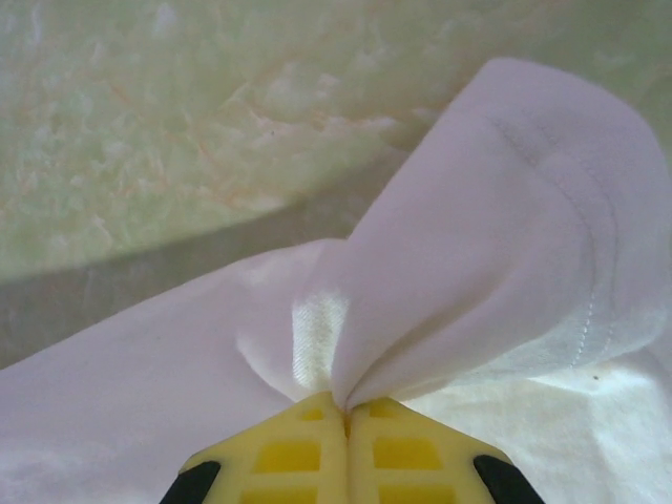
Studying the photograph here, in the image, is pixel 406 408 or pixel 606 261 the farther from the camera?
pixel 606 261

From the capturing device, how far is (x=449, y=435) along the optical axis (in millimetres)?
70

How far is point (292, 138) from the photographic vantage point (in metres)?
0.205

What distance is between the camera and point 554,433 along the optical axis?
0.529 feet

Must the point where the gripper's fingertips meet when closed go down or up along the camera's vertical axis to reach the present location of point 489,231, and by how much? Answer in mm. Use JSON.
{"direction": "up", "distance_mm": 44}

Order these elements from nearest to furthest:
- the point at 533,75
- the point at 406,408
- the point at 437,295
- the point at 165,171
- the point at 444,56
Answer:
the point at 406,408, the point at 437,295, the point at 533,75, the point at 444,56, the point at 165,171

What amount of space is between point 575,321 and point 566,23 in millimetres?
113

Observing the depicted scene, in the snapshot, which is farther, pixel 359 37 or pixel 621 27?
pixel 359 37

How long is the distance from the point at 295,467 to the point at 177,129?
0.700 feet

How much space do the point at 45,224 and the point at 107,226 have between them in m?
0.065

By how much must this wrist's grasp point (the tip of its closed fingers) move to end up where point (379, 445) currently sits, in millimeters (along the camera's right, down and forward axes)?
(5, -3, -23)

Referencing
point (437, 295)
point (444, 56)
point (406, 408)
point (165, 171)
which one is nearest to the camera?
point (406, 408)

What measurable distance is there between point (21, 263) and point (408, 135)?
0.297 metres

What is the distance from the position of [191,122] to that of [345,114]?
0.095m

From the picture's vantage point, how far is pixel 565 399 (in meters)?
0.160

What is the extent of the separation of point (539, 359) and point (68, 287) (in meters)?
0.291

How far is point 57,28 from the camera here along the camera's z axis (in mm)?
275

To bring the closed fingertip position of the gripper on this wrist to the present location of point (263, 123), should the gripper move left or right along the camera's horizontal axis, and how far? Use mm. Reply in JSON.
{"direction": "left", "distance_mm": 41}

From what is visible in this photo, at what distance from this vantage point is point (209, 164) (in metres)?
0.226

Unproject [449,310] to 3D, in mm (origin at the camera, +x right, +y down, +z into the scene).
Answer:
(36, 18, 131)

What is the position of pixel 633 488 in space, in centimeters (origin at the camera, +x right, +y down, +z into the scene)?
(11.0, 8.8, 15.1)

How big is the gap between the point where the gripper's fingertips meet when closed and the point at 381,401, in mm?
13

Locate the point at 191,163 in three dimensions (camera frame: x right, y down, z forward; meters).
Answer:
(-0.084, -0.051, 0.231)

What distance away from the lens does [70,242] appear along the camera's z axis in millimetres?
276

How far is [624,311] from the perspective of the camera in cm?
13.5

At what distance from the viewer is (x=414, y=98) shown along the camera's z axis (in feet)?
0.589

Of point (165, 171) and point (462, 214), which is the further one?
point (165, 171)
